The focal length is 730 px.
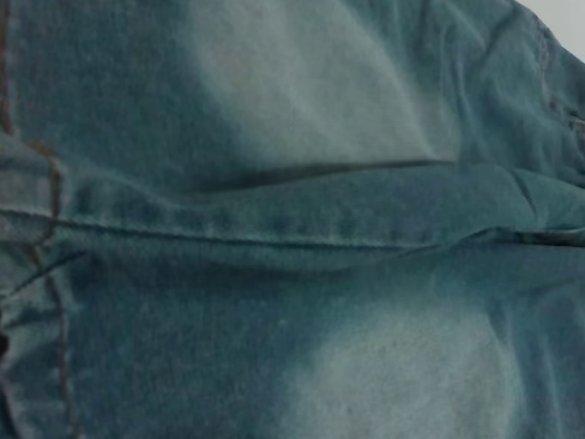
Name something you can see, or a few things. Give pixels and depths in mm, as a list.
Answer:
- shorts (296,247): 217 mm
- leg hems (7,251): 176 mm

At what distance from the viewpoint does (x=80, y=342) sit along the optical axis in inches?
7.31

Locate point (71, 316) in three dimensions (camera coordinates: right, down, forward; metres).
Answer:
(-0.056, 0.025, 0.184)

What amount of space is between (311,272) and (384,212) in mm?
33

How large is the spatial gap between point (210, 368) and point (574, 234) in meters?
0.264

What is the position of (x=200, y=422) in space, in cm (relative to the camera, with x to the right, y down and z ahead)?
(-2.7, 5.9, 21.2)

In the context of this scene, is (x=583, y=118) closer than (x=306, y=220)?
No

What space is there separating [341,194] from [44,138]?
94 mm

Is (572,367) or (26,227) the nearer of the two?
(26,227)

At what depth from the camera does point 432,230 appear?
10.45 inches

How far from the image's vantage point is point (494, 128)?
41.3cm

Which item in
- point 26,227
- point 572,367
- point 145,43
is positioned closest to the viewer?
point 26,227

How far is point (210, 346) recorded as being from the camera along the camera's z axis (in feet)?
0.714

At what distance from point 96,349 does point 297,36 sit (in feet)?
0.525

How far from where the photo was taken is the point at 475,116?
0.396 metres

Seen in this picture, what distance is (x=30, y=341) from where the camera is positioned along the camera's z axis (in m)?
0.176

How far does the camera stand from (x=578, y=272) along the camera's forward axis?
0.410 m

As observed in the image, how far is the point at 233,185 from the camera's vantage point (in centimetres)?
24.4
